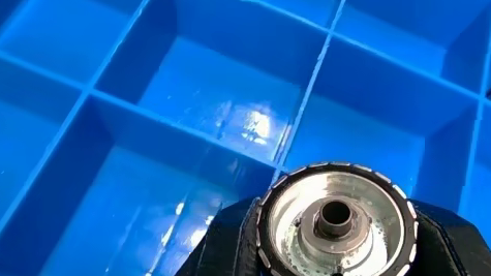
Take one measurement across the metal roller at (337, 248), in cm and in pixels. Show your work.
Real size ≈ 3.1 cm
Endpoints: (258, 248), (416, 248)
Apparent size = 416 - 258 = 158 px
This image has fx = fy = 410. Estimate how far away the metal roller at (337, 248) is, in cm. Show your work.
Depth = focal length * real size / apparent size = 410 * 3.1 / 158 = 8.0 cm
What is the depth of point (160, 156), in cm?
13.5
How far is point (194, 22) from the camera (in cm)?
14.8
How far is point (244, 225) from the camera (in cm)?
8.4
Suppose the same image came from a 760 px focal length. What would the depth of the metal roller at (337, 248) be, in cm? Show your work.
Depth = focal length * real size / apparent size = 760 * 3.1 / 158 = 14.9 cm
